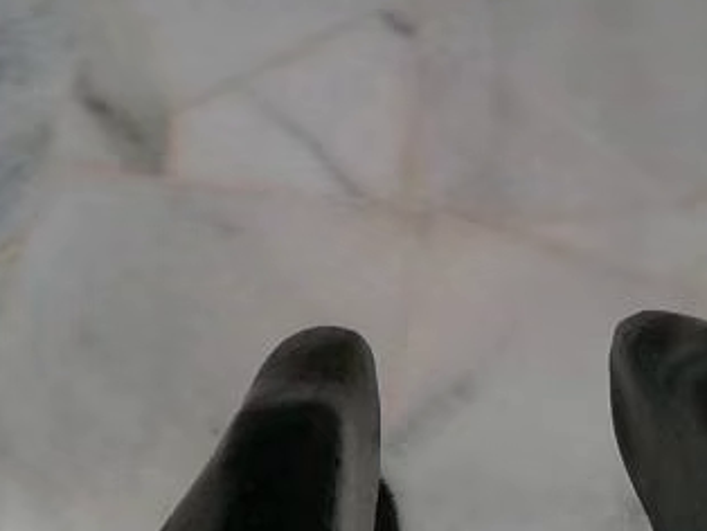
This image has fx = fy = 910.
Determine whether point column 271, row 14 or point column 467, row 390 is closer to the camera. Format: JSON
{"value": "point column 467, row 390"}

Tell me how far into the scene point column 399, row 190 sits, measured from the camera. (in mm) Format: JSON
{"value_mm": 741}

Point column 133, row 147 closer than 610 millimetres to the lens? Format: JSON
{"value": false}

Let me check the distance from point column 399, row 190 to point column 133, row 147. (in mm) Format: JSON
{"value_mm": 234}

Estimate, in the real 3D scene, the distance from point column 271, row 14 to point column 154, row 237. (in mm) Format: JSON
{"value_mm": 228}

